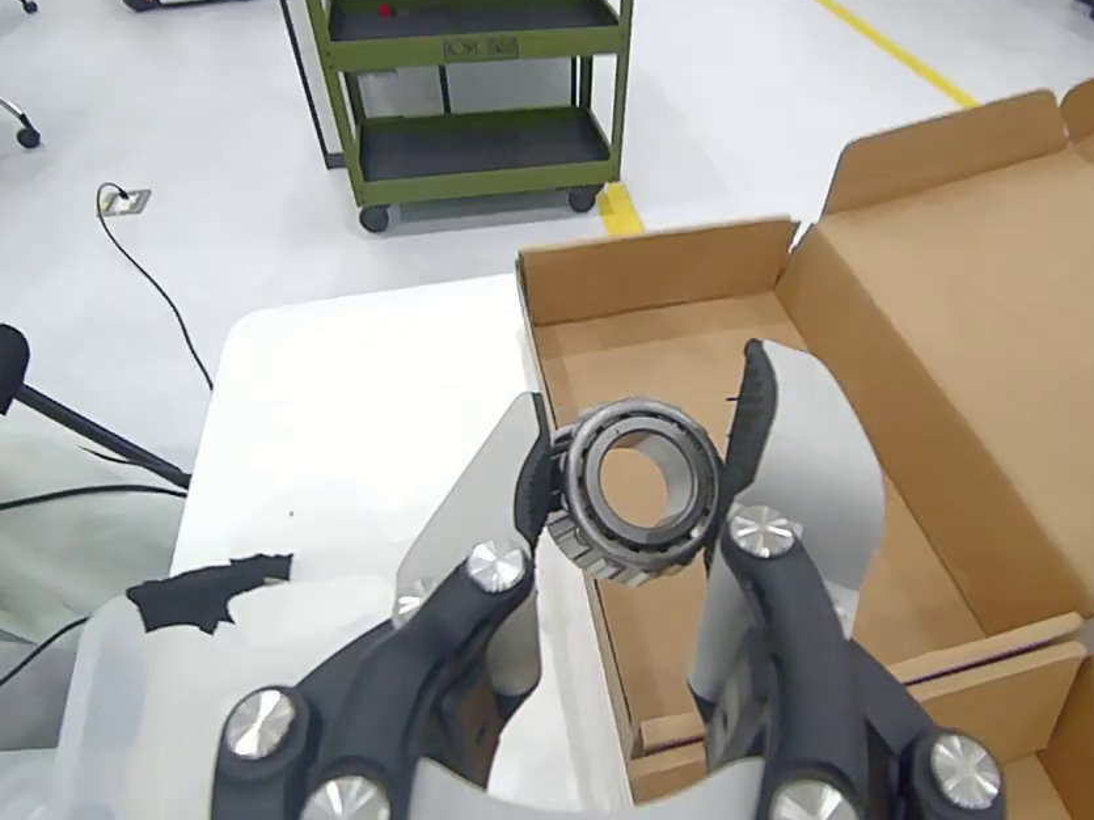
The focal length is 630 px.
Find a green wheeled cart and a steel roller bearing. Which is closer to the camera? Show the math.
Green wheeled cart: pixel (446, 155), depth ≈ 151.9 cm
Steel roller bearing: pixel (613, 549), depth ≈ 11.5 cm
Compare the depths: 11.5 < 151.9
Closer: steel roller bearing
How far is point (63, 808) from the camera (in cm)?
19.5
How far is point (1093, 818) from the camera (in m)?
0.251
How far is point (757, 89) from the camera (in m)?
2.029
